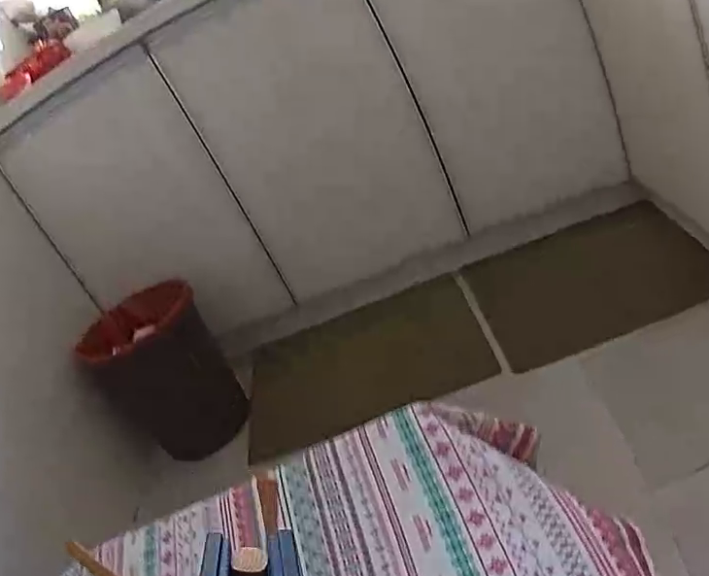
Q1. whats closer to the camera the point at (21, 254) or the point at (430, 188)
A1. The point at (21, 254)

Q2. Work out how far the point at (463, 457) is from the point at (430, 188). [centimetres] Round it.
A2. 76 cm

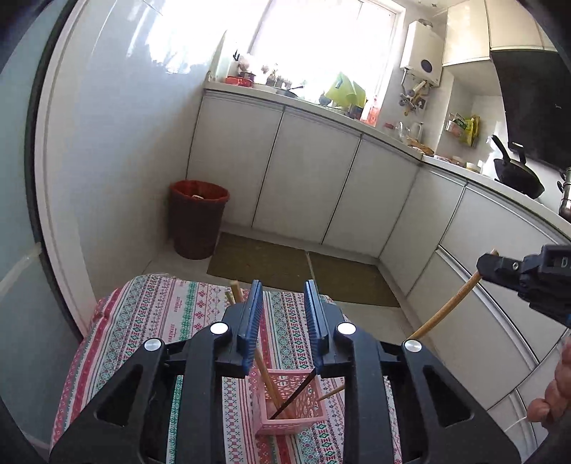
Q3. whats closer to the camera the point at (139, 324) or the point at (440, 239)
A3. The point at (139, 324)

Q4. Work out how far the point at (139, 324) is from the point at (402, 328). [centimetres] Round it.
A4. 105 cm

